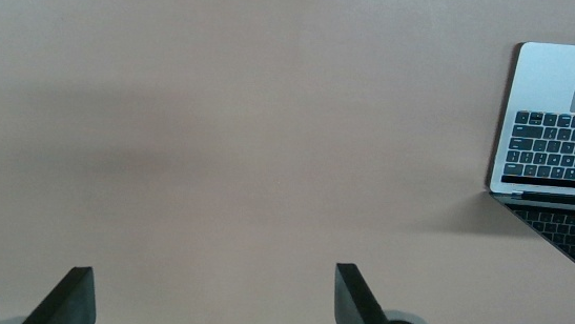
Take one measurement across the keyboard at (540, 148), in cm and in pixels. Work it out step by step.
Actual span ≈ 10.2 cm
Edges: (538, 184), (543, 112)
Apparent span = √((543 − 538)² + (184 − 112)²) = 72 px
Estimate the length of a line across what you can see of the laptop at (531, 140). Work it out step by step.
Actual span ≈ 23.5 cm
Edges: (531, 42), (531, 226)
Apparent span = 226 − 42 = 184 px
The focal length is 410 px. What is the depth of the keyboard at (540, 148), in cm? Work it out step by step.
Depth = focal length × actual span / apparent span = 410 × 10.2 / 72 = 58.1 cm
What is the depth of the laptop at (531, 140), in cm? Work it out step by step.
Depth = focal length × actual span / apparent span = 410 × 23.5 / 184 = 52.4 cm
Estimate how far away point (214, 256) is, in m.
0.61
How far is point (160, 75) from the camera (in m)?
0.56
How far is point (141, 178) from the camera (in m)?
0.59
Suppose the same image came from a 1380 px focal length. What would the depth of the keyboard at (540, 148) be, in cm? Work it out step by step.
Depth = focal length × actual span / apparent span = 1380 × 10.2 / 72 = 195.5 cm
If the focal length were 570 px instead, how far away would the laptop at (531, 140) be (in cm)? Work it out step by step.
Depth = focal length × actual span / apparent span = 570 × 23.5 / 184 = 72.8 cm
